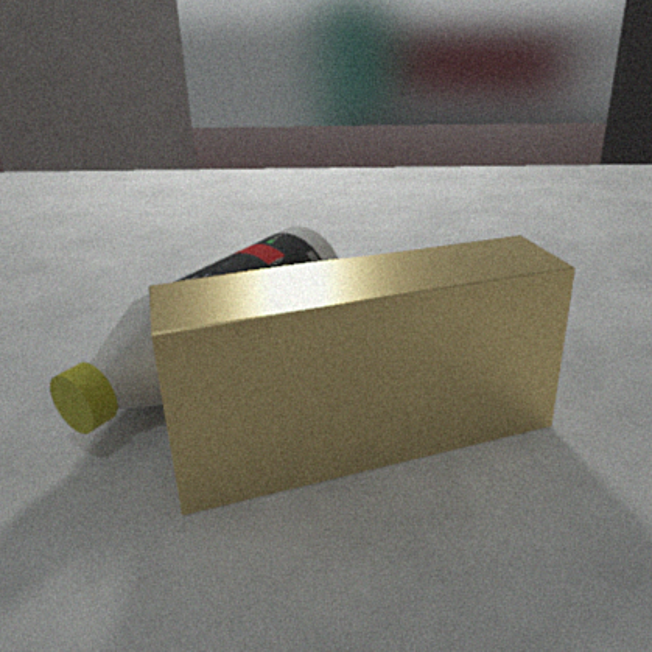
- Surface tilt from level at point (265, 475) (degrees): 90
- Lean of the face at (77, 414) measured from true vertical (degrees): 0
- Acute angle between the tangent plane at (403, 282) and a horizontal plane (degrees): 0
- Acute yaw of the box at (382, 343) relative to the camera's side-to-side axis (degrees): 16
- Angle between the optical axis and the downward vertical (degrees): 61
